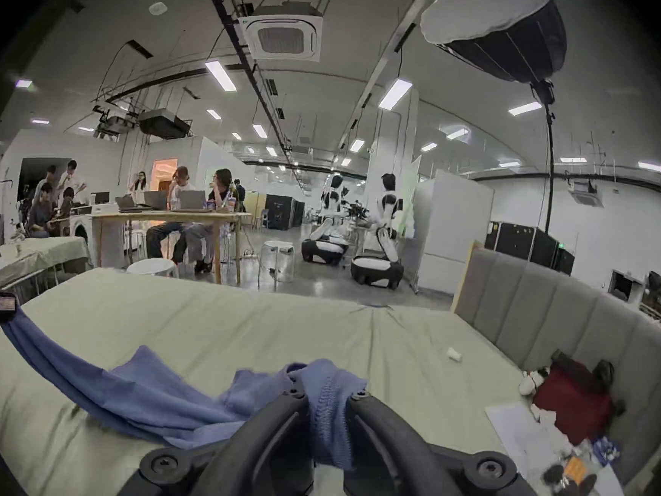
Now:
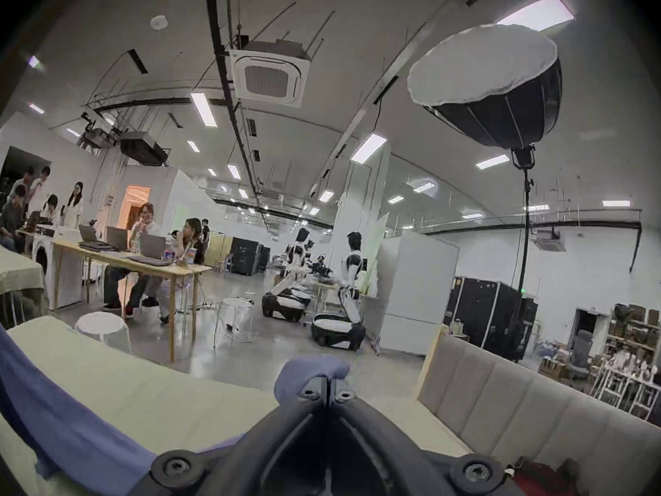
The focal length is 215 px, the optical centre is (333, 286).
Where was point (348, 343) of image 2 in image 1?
[387, 281]
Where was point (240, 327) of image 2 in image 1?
[282, 269]
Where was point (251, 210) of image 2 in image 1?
[281, 168]
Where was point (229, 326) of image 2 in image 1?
[272, 270]
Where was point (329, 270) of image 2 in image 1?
[366, 210]
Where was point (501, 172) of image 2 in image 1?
[535, 119]
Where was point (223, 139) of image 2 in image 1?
[245, 101]
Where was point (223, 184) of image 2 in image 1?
[250, 145]
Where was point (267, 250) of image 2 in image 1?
[301, 205]
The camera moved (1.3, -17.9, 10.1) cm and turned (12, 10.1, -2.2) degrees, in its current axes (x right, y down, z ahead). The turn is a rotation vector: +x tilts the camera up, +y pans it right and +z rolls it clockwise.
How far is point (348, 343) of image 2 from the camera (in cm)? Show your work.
In image 1: (387, 281)
Lens distortion: small
With the camera's turn undone = (387, 281) rotated by (-12, -10.1, 2.2) degrees = (348, 327)
Disparity in y = 327 - 343 = -16 px
Pixels from centre = 327 - 286 = 41 px
Depth = (focal length * move down - pixels from centre * move ahead) / disparity = (215 * (-17.9) - 41 * 10.1) / (-16) = (-3848.5 - 414.1) / (-16) = -4262.6 / (-16) = 266.4 cm
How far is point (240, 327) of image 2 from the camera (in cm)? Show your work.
In image 1: (282, 269)
Lens distortion: too large to triangulate
Depth by eye ≈ 257.9 cm
